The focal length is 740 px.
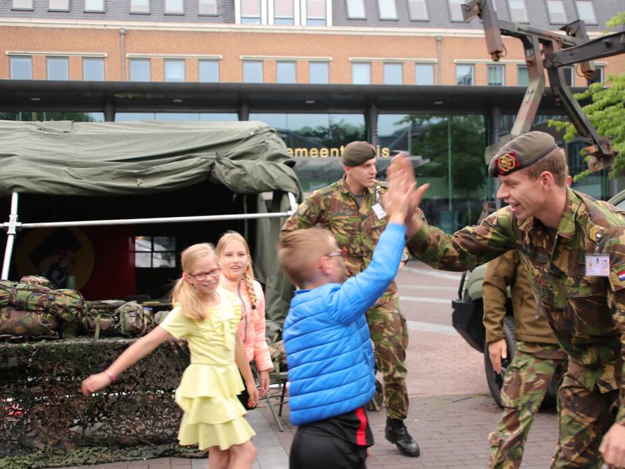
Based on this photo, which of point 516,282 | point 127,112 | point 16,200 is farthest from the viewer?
point 127,112

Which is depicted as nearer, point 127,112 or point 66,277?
point 66,277

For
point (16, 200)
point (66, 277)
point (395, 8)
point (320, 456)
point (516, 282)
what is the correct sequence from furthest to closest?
1. point (395, 8)
2. point (66, 277)
3. point (16, 200)
4. point (516, 282)
5. point (320, 456)

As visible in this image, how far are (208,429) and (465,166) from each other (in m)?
26.8

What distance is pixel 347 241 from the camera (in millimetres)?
5472

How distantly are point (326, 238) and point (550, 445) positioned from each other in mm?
3318

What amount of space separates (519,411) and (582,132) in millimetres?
5941

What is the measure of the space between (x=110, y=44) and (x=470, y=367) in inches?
1030

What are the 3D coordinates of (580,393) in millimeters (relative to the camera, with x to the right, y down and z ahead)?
(1218, 721, 3324)

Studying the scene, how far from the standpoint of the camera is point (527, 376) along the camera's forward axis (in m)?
4.02

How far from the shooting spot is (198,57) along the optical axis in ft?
104

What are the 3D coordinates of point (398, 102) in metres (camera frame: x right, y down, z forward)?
(3.35, -5.15, 28.71)

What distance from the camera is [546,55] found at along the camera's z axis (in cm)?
895

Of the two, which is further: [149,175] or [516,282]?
[149,175]

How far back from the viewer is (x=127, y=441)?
5371 millimetres

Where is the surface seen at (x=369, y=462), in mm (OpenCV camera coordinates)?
(399, 1597, 5149)

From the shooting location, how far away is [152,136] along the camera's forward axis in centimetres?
917

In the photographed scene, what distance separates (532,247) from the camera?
319 centimetres

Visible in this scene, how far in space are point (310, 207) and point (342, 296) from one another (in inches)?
106

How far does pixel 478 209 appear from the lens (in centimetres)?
2981

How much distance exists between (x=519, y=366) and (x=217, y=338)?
1699mm

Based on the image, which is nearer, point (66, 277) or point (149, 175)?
point (149, 175)

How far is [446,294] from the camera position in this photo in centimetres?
1741
